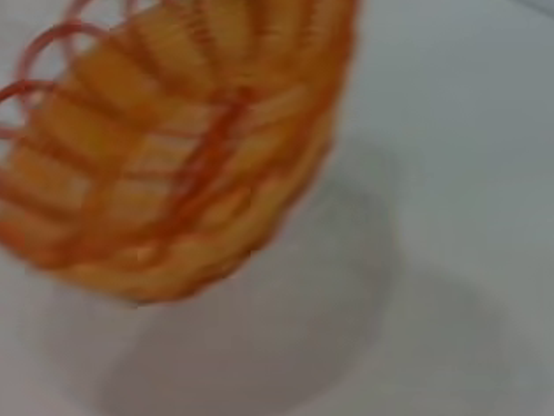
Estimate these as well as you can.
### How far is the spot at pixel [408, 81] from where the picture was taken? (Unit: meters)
0.588 m

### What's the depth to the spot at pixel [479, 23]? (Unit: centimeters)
66.7 cm

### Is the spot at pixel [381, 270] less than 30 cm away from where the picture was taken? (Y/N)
N

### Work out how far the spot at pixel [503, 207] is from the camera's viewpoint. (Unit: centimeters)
46.5 cm

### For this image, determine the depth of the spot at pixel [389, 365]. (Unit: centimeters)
36.8 cm

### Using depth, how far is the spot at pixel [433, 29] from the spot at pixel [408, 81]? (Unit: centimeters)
8.4 cm

